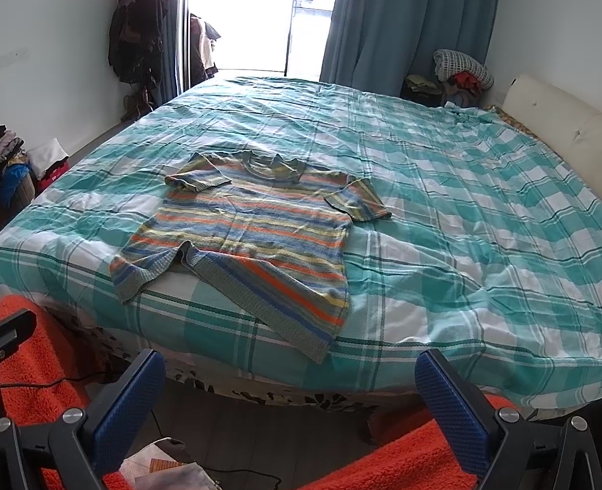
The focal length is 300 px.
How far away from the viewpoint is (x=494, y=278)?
0.515 metres

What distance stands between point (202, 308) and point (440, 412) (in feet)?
1.127

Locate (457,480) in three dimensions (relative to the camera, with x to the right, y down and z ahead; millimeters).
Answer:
(138, 195, 163)

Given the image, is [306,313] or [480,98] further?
[480,98]

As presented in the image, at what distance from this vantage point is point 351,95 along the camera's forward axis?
5.020ft

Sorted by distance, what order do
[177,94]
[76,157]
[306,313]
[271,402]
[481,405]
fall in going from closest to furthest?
[481,405] → [306,313] → [271,402] → [76,157] → [177,94]

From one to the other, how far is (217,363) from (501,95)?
99.61 inches

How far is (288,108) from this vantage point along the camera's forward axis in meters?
1.147

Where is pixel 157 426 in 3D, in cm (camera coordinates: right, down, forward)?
(-39.3, 49.7, 62.8)

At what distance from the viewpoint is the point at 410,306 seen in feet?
1.373

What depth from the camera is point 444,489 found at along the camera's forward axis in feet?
0.533

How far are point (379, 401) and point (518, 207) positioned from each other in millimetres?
760

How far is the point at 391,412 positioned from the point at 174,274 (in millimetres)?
488

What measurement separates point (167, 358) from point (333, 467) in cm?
54.2

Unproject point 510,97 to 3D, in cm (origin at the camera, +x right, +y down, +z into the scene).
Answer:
(130.4, -93.7, 131.2)

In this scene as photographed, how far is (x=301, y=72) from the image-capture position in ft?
9.266

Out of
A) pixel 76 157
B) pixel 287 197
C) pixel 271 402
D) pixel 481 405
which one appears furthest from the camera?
pixel 76 157

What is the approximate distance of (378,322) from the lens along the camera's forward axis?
0.389 metres

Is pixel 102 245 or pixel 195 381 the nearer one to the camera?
pixel 102 245

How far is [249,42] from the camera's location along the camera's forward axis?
2.856 m

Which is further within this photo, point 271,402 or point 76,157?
point 76,157

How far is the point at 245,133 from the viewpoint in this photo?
87.8 cm

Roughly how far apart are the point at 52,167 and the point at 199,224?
1.792 m
